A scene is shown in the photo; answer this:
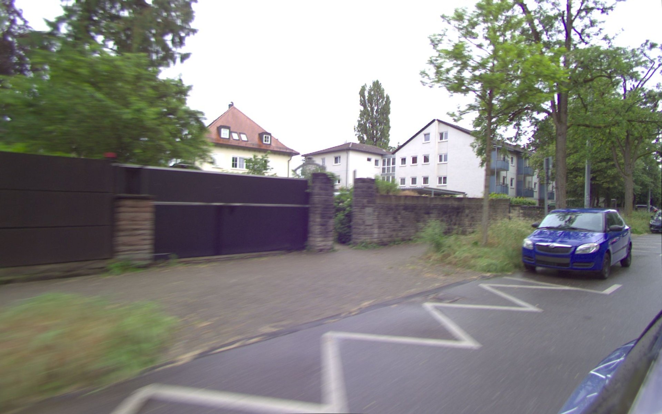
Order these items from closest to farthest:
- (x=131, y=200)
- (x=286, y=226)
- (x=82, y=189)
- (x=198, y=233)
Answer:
(x=82, y=189)
(x=131, y=200)
(x=198, y=233)
(x=286, y=226)

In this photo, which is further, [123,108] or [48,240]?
[123,108]

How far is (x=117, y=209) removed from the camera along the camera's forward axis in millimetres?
6665

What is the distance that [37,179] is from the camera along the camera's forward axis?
231 inches

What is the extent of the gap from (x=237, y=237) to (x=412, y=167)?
41.2m

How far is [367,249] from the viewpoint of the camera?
34.3ft

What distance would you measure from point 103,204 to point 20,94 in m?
3.22

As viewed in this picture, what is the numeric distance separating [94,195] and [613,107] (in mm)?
19661

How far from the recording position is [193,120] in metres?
10.5

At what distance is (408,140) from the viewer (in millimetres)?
47568

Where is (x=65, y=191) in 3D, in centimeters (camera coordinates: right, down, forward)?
(-469, -19, 614)

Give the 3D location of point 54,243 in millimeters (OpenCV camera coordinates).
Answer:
(-4779, 675, 6023)

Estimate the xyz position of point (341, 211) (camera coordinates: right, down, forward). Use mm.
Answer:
(590, 314, 13110)

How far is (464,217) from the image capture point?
49.6 ft

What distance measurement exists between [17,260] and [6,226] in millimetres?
582

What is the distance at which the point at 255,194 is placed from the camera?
9056 millimetres

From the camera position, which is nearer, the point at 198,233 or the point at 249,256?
the point at 198,233

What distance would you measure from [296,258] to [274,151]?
35.7 meters

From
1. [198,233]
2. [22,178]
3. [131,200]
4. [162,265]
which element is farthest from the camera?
[198,233]

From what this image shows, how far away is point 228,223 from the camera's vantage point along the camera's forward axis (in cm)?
860

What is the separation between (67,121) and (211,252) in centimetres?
430

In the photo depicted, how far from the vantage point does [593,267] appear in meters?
7.04

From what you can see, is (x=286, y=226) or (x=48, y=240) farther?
(x=286, y=226)
